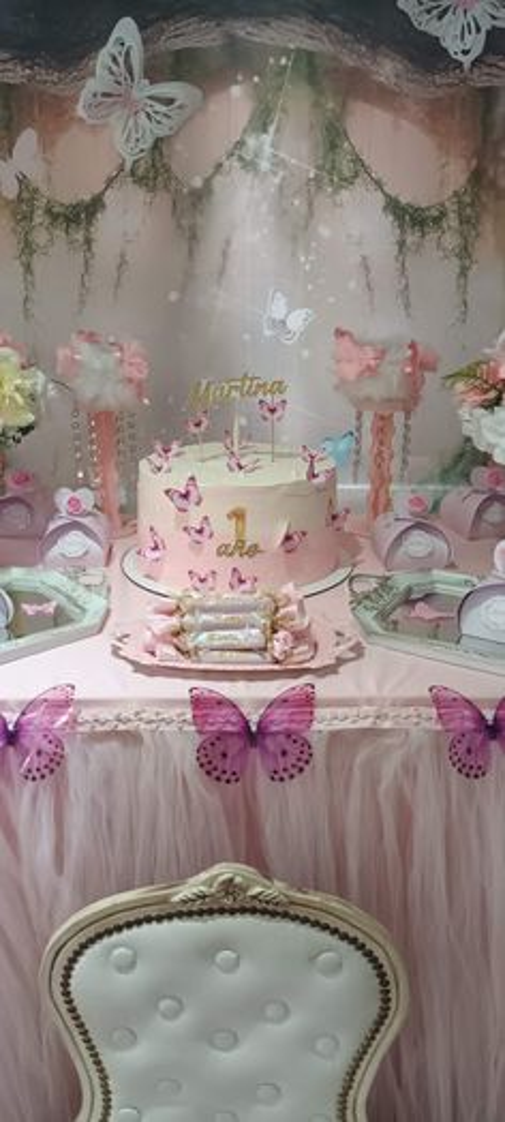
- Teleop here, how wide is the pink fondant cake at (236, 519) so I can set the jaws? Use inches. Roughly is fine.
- 10 in
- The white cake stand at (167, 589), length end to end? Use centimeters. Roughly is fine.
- 30 cm
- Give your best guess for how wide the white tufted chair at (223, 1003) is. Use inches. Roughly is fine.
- 16 in
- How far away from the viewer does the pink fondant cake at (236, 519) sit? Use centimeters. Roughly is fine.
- 243 cm
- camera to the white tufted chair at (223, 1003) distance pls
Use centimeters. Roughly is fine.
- 212 cm
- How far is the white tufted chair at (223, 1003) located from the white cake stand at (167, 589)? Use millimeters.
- 583 mm
